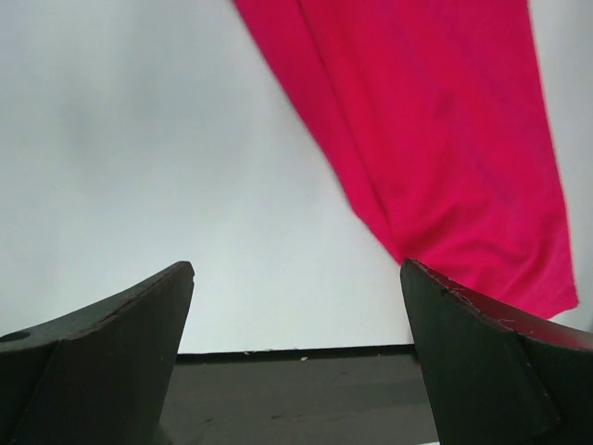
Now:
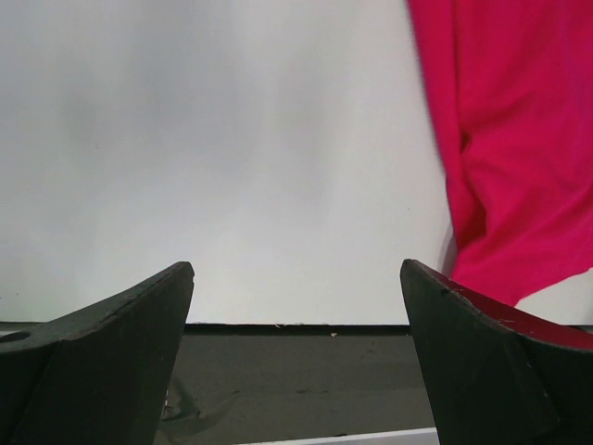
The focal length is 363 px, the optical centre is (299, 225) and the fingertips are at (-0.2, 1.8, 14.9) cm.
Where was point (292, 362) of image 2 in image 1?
[264, 387]
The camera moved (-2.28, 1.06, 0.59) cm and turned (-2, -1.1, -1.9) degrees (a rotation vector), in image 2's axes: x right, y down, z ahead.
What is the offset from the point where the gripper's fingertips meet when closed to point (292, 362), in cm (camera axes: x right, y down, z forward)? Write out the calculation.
Same point in image 1: (264, 387)
Lens distortion: small
Corrected for the turn = (264, 387) rotated by (2, 1.1, 1.9) degrees = (266, 371)
Parallax in x = 266 - 292 = -26 px
Pixels from centre = 266 - 299 = -33 px
Depth = (focal length · move right - pixels from centre · move ahead) / parallax = (363 · (-2.28) - (-33) · 0.59) / (-26) = (-827.64 - (-19.47)) / (-26) = -808.17 / (-26) = 31.1 cm
Right of the camera = (x - centre x) · depth / focal length = (292 - 299) · 31.1 / 363 = -0.6 cm
Down from the camera = (y - centre y) · depth / focal length = (362 - 225) · 31.1 / 363 = 11.7 cm
From the fingertips = (right, down, depth) - fingertips = (-0.6, 11.7, 31.1) - (-0.2, 1.8, 14.9) = (-0.4, 9.9, 16.2) cm
Between the fingers? no
